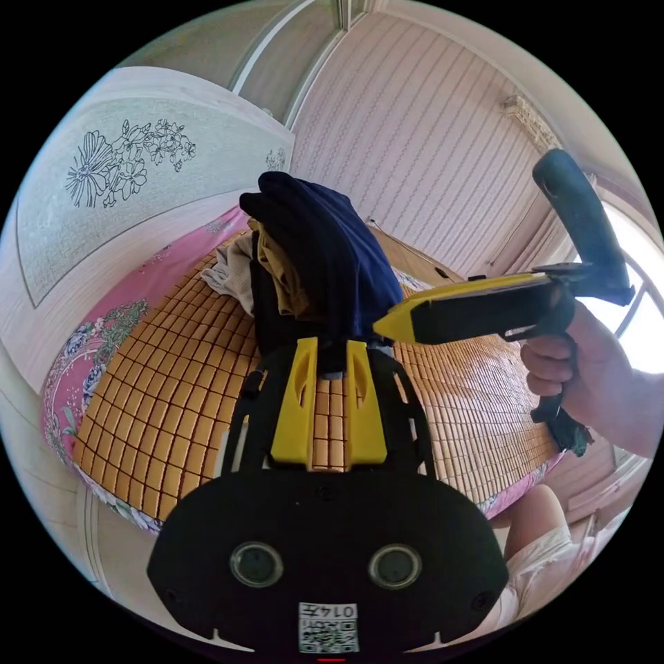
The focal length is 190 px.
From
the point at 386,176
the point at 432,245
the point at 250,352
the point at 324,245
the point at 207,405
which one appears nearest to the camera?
the point at 324,245

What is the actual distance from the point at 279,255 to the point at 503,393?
0.956 metres

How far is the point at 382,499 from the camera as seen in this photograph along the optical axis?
4.3cm

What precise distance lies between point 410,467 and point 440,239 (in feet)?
7.709

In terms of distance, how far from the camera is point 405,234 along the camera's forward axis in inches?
70.89

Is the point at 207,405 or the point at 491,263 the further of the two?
the point at 491,263

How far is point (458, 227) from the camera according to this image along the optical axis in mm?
1647

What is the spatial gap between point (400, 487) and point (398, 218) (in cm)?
216.5

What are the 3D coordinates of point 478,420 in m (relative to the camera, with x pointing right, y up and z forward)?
(0.431, -0.242, 0.455)

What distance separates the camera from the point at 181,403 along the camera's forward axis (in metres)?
0.234

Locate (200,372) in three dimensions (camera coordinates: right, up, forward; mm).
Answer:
(-226, -57, 281)

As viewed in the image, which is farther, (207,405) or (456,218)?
(456,218)

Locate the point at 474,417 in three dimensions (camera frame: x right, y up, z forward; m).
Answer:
(0.414, -0.232, 0.457)

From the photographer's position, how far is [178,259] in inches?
16.97

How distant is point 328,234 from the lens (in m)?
0.187

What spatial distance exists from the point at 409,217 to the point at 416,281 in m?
1.140

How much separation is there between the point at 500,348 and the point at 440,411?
3.102ft

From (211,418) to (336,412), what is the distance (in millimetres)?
210

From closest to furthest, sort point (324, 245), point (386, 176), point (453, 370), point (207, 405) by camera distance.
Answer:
point (324, 245) < point (207, 405) < point (453, 370) < point (386, 176)

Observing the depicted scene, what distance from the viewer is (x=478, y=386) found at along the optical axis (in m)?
0.577

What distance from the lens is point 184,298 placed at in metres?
0.359

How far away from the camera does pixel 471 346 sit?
2.508 feet

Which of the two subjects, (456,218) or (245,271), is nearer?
(245,271)
